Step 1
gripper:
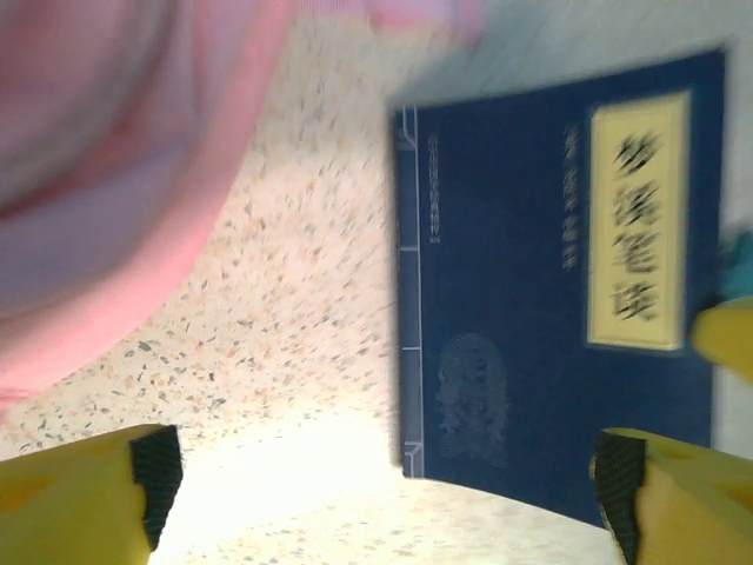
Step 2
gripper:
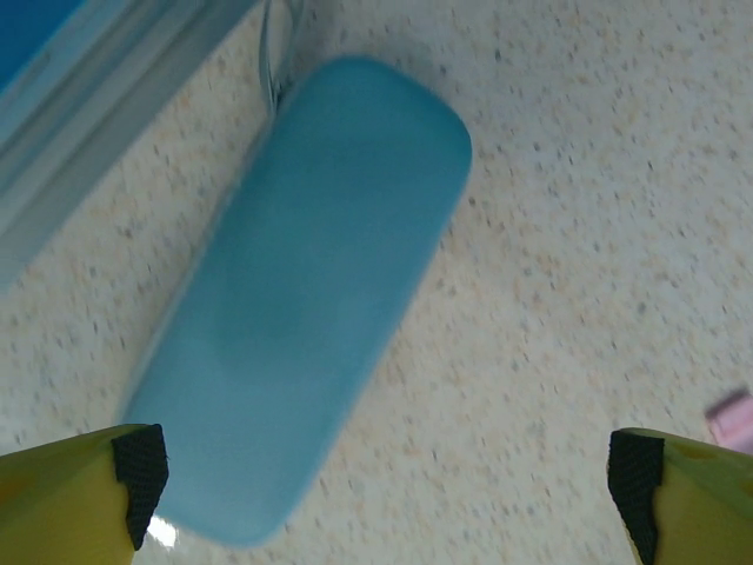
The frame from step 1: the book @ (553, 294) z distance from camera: 193 mm
